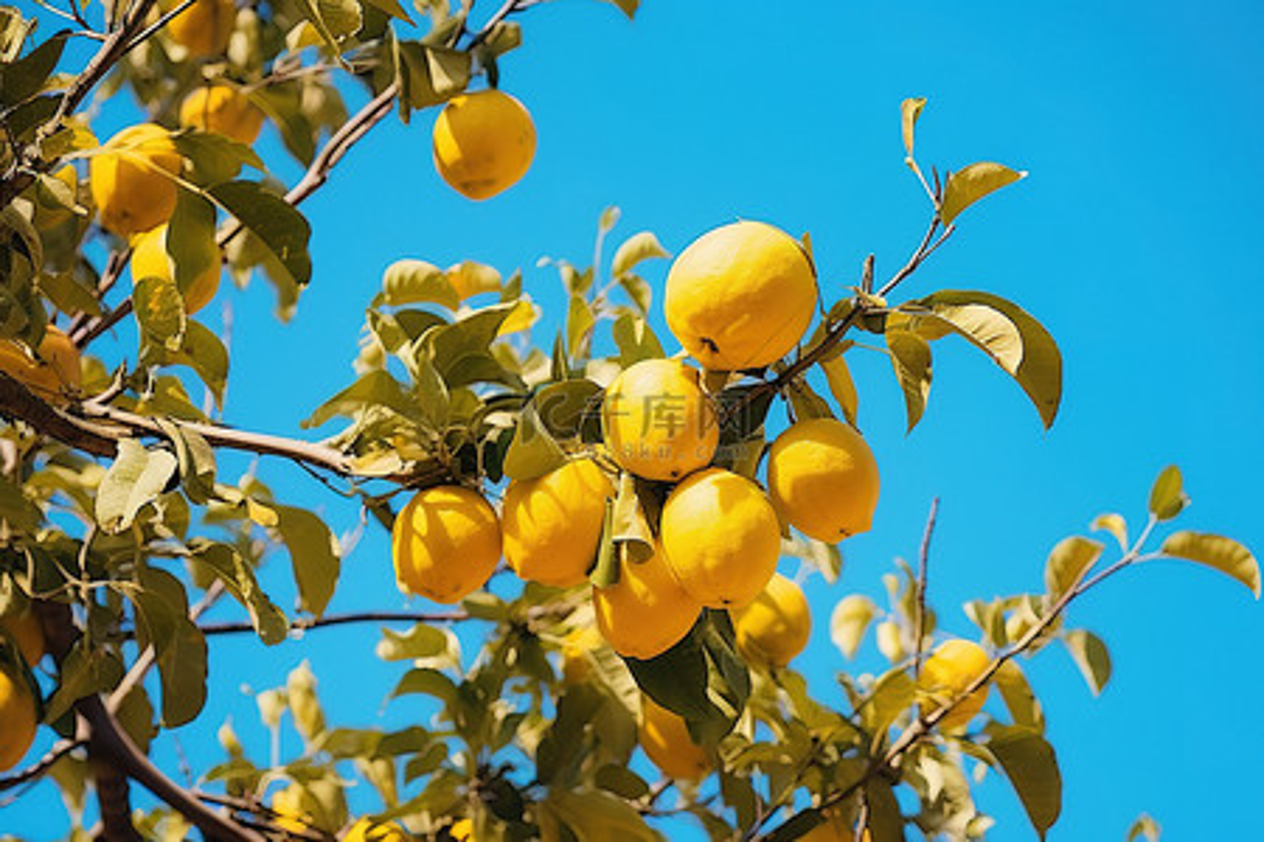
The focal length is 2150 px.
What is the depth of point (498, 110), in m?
1.395
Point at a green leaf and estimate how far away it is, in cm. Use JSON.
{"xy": [995, 338], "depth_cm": 100.2}
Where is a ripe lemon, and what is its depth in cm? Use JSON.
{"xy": [740, 296], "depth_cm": 100.6}
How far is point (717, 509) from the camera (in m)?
1.012
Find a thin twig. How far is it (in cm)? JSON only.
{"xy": [922, 587], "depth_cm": 134.2}
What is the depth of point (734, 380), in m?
1.072
